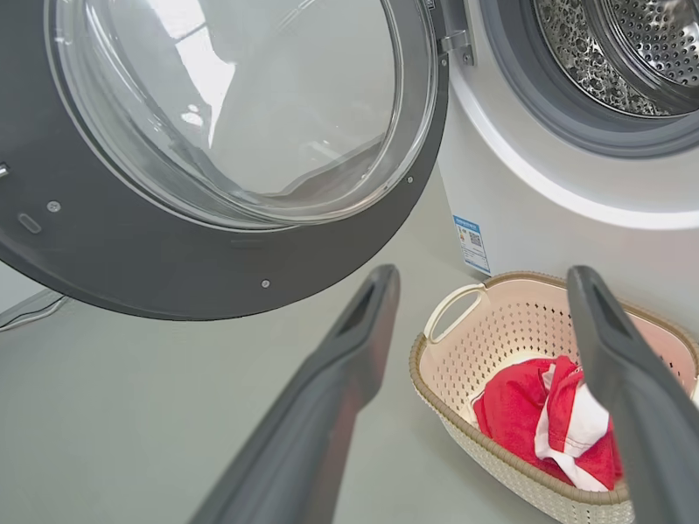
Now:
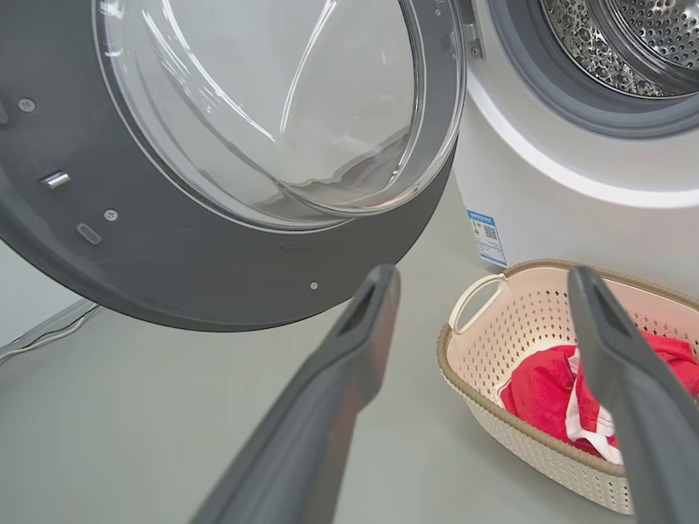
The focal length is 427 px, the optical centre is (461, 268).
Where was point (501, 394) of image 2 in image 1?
[473, 406]
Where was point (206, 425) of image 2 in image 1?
[173, 420]
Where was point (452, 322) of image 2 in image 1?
[428, 331]
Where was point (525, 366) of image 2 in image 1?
[498, 379]
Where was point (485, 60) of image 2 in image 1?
[476, 68]
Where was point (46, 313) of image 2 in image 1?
[19, 297]
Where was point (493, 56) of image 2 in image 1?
[485, 64]
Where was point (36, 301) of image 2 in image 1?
[9, 281]
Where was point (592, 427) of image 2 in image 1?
[560, 447]
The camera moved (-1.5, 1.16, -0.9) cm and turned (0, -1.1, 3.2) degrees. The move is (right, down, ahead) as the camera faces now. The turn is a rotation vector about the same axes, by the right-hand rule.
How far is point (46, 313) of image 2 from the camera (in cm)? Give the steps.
Same point in image 1: (19, 297)
Lens distortion: too large to triangulate
Depth by eye ≈ 100.3 cm
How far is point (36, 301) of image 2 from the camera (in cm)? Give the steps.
Same point in image 1: (9, 281)
Lens distortion: too large to triangulate
Depth by eye ≈ 97.8 cm
